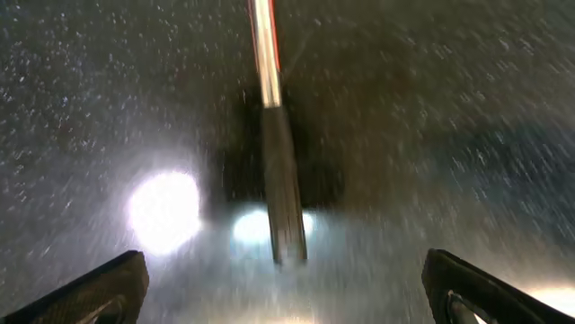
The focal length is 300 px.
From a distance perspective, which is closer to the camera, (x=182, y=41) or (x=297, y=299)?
(x=182, y=41)

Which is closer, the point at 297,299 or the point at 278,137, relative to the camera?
the point at 278,137

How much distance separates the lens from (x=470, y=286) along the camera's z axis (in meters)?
0.076

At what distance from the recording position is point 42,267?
150mm

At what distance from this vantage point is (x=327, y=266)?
157 mm

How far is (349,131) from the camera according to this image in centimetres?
14.7

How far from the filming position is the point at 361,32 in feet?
0.460

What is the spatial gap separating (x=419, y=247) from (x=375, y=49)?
0.342 ft

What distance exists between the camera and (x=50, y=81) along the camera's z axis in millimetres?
136

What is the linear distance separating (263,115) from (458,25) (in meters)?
0.105

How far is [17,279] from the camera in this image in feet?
0.491

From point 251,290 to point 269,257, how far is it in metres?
0.021

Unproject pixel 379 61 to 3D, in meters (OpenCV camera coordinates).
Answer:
(0.045, -0.050, 0.143)

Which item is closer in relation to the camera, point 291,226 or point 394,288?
point 291,226

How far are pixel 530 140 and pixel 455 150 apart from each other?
0.040m

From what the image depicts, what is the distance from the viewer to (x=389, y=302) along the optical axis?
161mm

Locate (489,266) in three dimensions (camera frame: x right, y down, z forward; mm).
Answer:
(111, 56, 160)

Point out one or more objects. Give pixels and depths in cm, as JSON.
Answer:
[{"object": "desk", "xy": [467, 107], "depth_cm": 14.8}]
